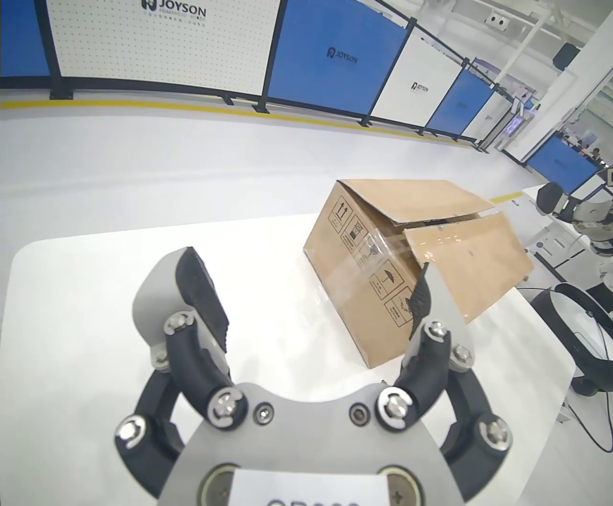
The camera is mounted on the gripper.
the point at (444, 151) compared to the point at (148, 151), nearer: the point at (148, 151)
depth order the point at (376, 332) vs the point at (328, 23) - farther: the point at (328, 23)
sensor-to-point at (547, 114) distance: 4.11m
camera-to-point at (336, 344) distance: 0.35m
the point at (332, 235) z-depth: 0.36m
